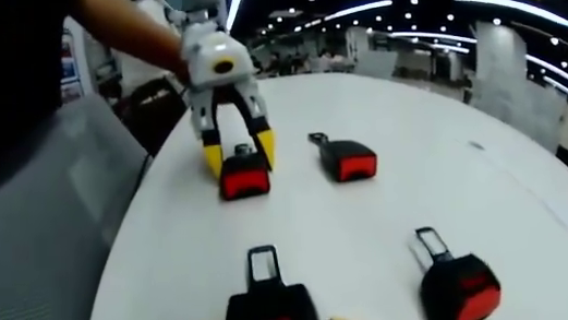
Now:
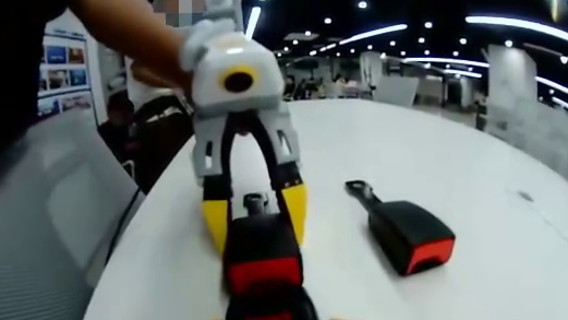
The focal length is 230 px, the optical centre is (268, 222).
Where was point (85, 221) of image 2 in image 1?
[112, 174]
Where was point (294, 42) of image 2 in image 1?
[279, 19]
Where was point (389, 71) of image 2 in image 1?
[376, 45]
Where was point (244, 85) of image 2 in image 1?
[227, 69]
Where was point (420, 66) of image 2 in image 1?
[407, 40]
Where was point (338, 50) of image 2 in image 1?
[323, 26]
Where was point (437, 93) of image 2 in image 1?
[426, 67]
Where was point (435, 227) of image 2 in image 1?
[362, 150]
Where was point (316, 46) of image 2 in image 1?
[301, 22]
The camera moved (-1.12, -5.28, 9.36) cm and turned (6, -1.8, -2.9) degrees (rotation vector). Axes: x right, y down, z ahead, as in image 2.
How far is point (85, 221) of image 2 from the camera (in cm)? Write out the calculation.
Match in image 1: (112, 174)
Lens distortion: too large to triangulate
Estimated depth ≈ 20.8 cm
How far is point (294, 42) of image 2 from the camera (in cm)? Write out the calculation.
Match in image 1: (279, 19)
Lens distortion: too large to triangulate
Estimated depth ≈ 491.4 cm
